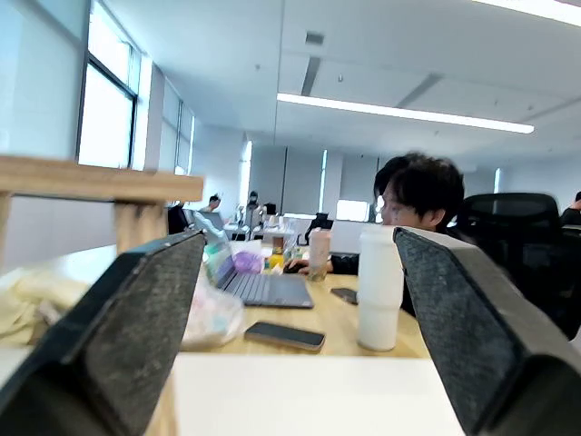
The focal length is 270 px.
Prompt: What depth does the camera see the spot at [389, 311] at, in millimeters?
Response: Roughly 475 mm from the viewpoint.

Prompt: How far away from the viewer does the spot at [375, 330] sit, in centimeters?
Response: Somewhere near 47 cm.

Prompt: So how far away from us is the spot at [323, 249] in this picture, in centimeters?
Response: I'd say 100 cm.

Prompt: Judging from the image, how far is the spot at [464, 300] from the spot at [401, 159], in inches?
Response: Somewhere around 32 in.

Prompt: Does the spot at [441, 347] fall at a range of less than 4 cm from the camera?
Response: No.

